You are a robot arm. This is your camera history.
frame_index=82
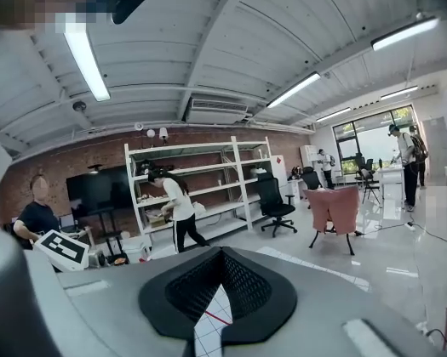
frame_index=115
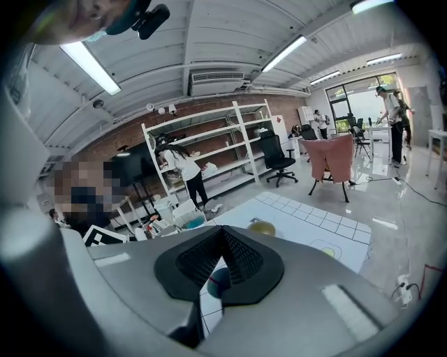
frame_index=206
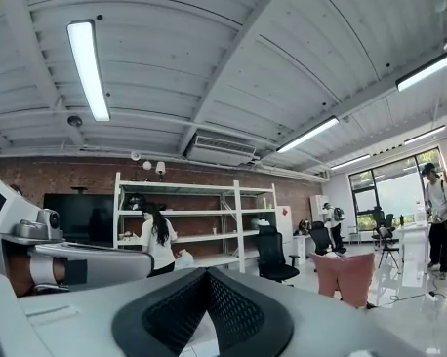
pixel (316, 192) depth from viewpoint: 527 centimeters
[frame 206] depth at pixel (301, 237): 334 centimeters
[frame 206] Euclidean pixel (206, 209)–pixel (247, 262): 148 centimeters
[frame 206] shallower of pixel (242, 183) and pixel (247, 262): Pixel (247, 262)
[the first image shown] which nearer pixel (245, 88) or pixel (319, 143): Pixel (245, 88)
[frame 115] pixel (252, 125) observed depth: 268 centimeters
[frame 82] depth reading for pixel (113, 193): 176 centimeters
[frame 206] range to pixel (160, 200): 257 centimeters
